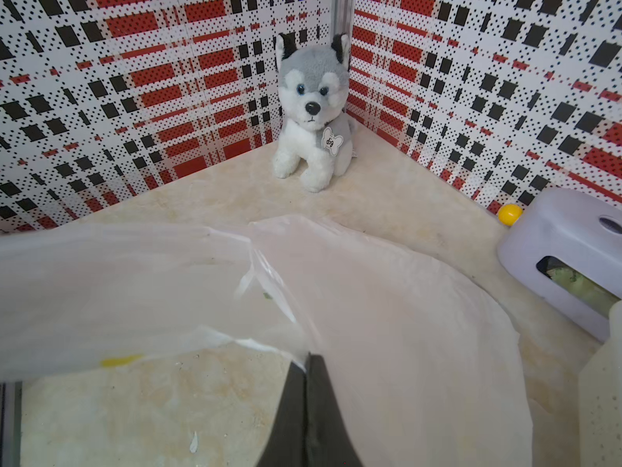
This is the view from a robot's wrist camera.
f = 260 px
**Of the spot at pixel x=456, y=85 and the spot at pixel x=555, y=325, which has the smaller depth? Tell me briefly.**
The spot at pixel x=555, y=325 is closer.

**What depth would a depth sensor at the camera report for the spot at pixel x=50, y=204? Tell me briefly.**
Approximately 467 mm.

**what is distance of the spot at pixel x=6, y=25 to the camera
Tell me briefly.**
Roughly 321 mm.

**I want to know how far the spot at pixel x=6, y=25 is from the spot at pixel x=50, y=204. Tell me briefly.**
About 261 mm apart.

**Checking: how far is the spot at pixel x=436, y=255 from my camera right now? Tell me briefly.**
431 mm or so.

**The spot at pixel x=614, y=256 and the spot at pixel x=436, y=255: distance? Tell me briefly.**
Somewhere around 188 mm.

